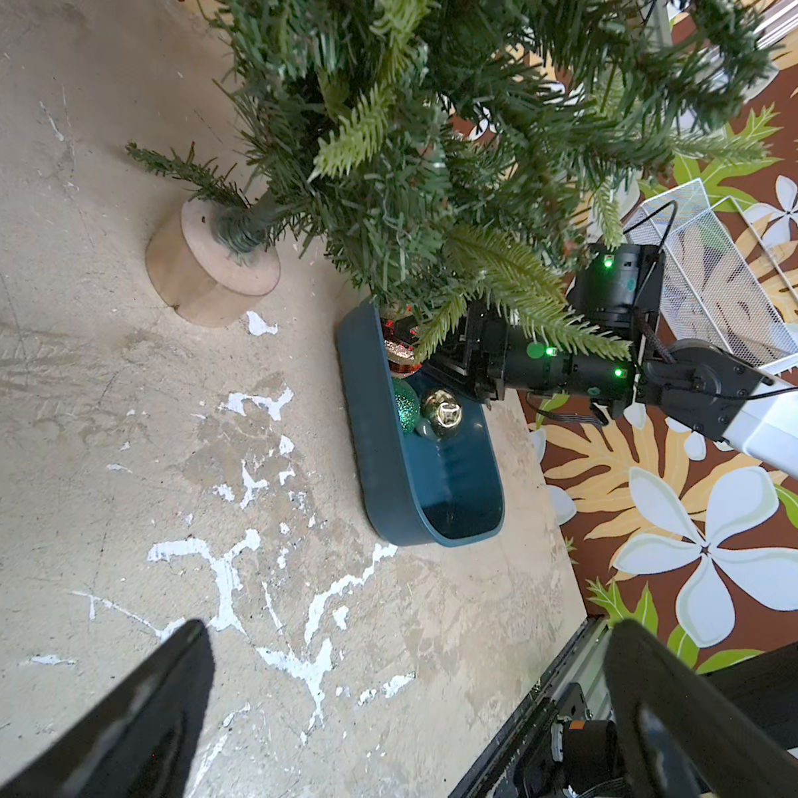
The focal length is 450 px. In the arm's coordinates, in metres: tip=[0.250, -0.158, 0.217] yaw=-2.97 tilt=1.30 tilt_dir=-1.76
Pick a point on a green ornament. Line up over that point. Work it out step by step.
Green ornament: pixel (405, 407)
Spot straight below the gripper: (52, 708)
Gap right in the image ≈ 0.166 m
Gap up in the image ≈ 0.218 m
Image right, in the arm's axes = (cos(yaw), sin(yaw)) = (cos(-2.97), sin(-2.97)) = (-0.985, -0.171)
Image up, in the arm's axes = (-sin(yaw), cos(yaw)) = (0.171, -0.985)
Move = gap right × image right + gap up × image up = 0.166 × (-0.985, -0.171) + 0.218 × (0.171, -0.985) = (-0.126, -0.243) m
New position = tip + move = (0.250, -0.158) + (-0.126, -0.243) = (0.124, -0.401) m
Distance to move = √((-0.126)² + (-0.243)²) = 0.274 m
Already lined up (within 0.02 m)? 0.274 ≥ 0.02, so no
